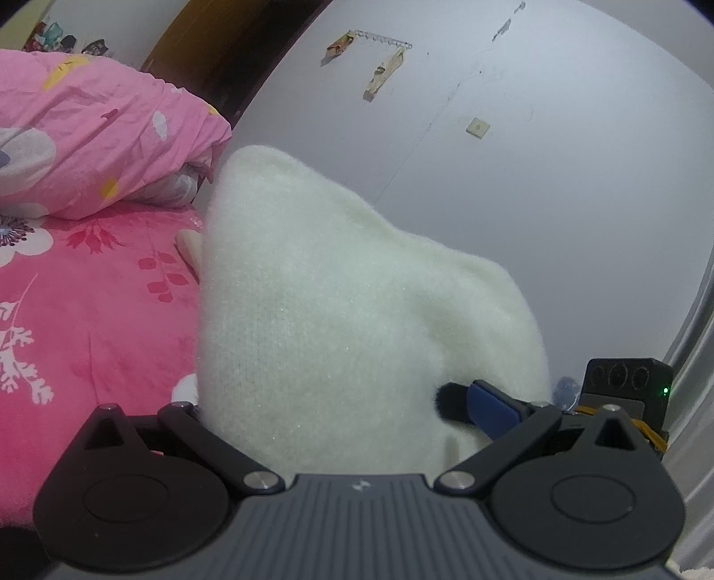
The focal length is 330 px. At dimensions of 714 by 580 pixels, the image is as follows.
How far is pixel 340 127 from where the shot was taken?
1.584 metres

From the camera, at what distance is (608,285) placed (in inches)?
44.40

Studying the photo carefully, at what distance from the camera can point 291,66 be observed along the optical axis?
67.84 inches

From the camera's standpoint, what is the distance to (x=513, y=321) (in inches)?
7.16

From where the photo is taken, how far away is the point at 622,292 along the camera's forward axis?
1.103 meters

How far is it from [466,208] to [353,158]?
0.617 m

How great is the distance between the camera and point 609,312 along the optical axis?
1.130 m

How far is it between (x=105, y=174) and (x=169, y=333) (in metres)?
0.399

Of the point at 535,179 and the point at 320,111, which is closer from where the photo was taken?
the point at 535,179

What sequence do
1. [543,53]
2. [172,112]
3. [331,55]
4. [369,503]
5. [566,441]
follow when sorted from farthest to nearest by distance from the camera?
[331,55] > [543,53] > [172,112] > [566,441] > [369,503]

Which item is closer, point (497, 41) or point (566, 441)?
point (566, 441)

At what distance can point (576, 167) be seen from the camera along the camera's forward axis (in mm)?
1158

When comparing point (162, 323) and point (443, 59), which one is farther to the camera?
point (443, 59)

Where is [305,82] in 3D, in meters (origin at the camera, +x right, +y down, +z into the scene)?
(-0.329, -1.370, 1.677)

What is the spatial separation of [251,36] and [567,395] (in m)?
3.170

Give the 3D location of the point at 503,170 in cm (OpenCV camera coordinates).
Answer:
(63.4, -60.6, 128.8)

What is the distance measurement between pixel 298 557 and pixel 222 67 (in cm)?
305.3

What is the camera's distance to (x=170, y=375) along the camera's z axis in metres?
0.379

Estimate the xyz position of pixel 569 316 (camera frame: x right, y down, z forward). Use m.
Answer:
(0.882, 0.039, 1.202)

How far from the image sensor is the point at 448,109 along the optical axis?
1.363m

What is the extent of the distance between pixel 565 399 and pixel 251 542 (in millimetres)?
1251

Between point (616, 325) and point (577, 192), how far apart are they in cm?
59.8

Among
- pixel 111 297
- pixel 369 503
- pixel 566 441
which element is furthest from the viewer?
pixel 111 297
